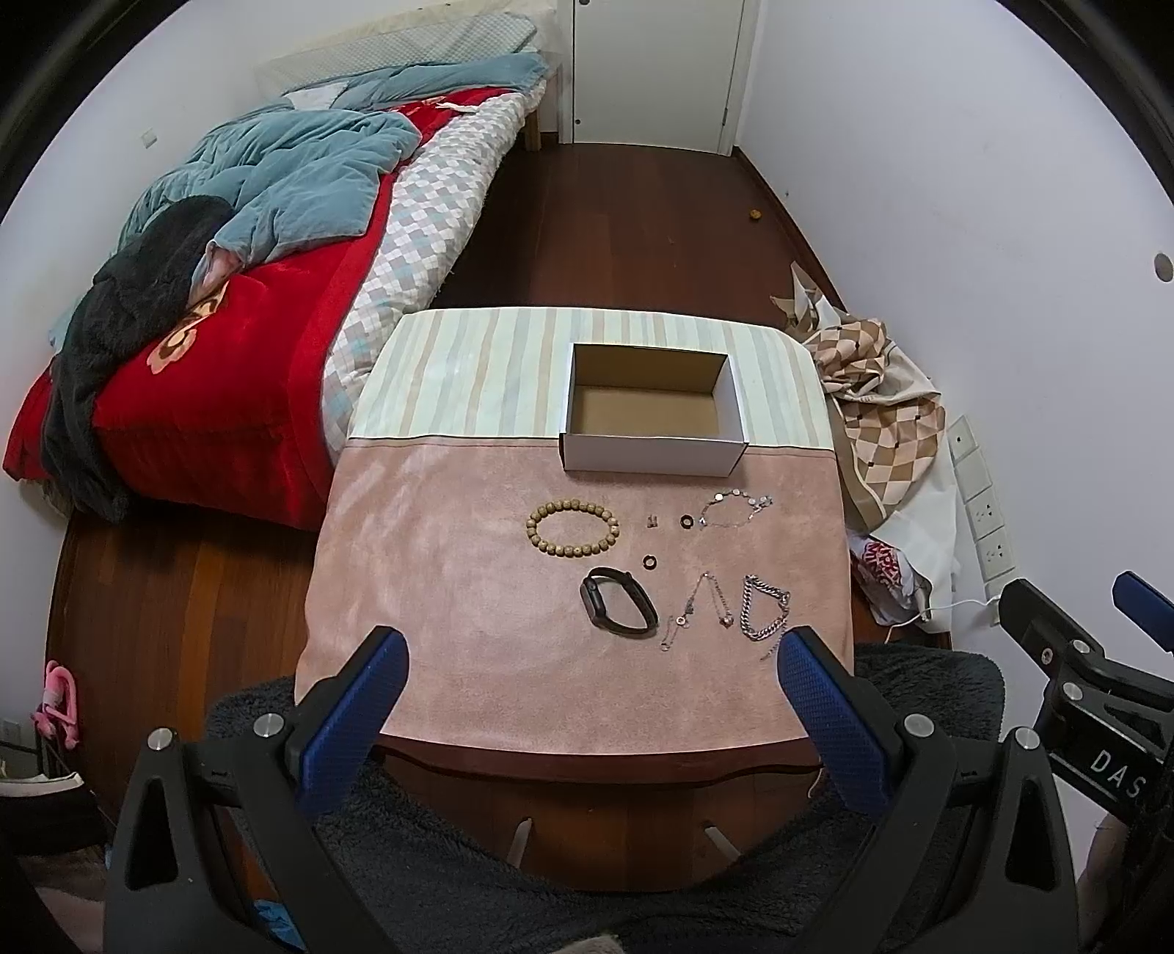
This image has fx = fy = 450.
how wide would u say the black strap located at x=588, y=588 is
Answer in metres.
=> about 0.056 metres
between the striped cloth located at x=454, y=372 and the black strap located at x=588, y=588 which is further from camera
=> the striped cloth
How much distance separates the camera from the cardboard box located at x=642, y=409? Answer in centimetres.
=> about 51.2 centimetres
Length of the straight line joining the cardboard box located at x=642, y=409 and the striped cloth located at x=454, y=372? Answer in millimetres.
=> about 237 millimetres
